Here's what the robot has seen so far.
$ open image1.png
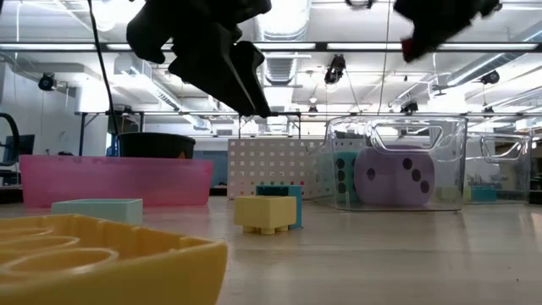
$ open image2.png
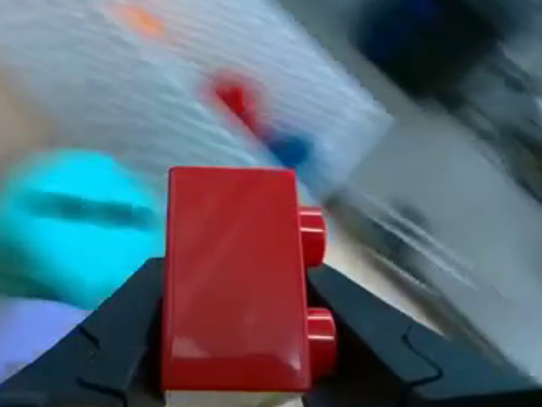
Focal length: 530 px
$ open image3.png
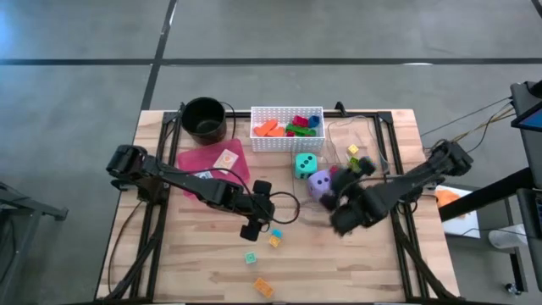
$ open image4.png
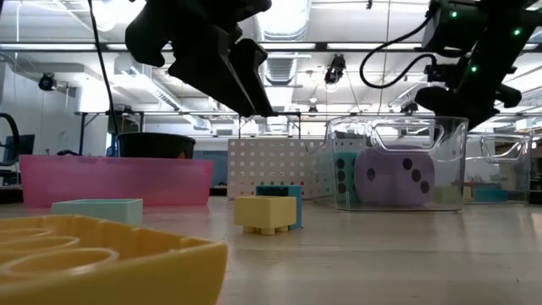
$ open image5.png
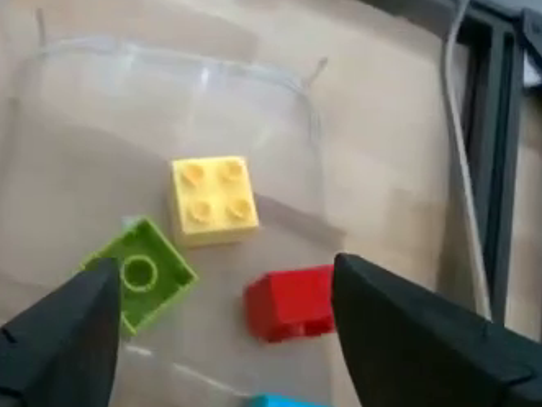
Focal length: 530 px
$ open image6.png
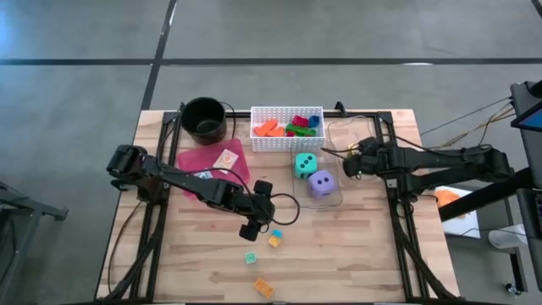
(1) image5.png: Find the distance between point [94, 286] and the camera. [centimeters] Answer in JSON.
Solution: {"estimate_cm": 9}
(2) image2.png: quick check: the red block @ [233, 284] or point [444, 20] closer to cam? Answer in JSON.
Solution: {"estimate": "red block @ [233, 284]"}
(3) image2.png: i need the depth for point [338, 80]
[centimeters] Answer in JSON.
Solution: {"estimate_cm": 42}
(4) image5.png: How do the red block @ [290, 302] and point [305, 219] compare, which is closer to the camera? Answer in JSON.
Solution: {"estimate": "red block @ [290, 302]"}
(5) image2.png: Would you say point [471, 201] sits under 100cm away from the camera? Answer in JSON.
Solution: {"estimate": false}
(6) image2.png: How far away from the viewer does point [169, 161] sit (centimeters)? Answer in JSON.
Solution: {"estimate_cm": 34}
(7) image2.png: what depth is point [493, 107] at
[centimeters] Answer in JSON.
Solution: {"estimate_cm": 302}
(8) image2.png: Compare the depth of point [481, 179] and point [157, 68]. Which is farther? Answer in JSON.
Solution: {"estimate": "point [481, 179]"}
